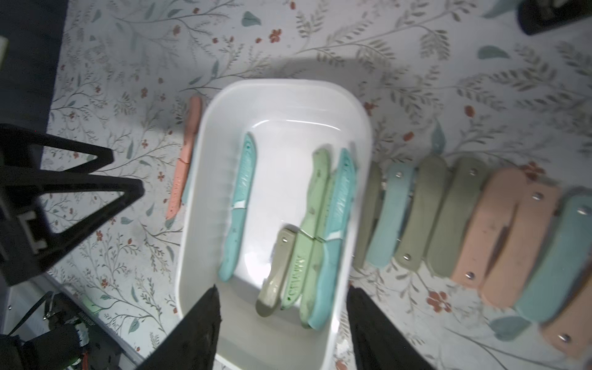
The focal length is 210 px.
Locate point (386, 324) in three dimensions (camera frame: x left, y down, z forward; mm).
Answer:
(-34, 45, 70)

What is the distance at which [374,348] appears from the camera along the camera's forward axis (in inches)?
2.78

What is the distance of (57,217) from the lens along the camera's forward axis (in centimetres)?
41.9

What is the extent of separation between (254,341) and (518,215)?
0.843ft

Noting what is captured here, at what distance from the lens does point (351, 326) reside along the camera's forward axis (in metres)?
0.09

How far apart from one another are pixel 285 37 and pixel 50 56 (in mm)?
529

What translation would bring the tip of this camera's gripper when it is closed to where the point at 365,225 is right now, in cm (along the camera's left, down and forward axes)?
(-7.6, -1.1, 10.6)

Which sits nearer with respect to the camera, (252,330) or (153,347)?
(252,330)

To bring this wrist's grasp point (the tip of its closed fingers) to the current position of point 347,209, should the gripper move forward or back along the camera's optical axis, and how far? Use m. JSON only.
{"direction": "forward", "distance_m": 0.111}

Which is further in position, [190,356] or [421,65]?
[421,65]

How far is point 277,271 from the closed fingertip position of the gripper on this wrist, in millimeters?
147

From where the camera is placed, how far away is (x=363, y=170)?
0.15m

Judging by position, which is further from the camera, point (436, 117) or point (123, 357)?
point (123, 357)

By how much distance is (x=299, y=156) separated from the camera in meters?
0.24

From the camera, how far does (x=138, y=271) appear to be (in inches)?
12.95

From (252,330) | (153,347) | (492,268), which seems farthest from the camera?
(153,347)

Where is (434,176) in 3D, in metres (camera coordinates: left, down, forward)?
(-0.130, -0.004, 0.182)

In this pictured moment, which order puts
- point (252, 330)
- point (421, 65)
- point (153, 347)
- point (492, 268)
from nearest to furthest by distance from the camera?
1. point (492, 268)
2. point (421, 65)
3. point (252, 330)
4. point (153, 347)

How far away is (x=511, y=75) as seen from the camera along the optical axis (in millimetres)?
174

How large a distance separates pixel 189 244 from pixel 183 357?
170 millimetres

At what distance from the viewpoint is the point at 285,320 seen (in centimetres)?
22.9

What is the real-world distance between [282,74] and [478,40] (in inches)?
7.35

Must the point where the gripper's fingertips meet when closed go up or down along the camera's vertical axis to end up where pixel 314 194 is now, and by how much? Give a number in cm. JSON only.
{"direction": "up", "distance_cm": 3.8}

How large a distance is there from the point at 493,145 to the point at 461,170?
0.112 ft

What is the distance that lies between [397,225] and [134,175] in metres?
0.39

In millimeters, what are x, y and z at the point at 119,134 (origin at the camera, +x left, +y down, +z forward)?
(288, -75, 358)

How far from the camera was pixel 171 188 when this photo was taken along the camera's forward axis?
302 millimetres
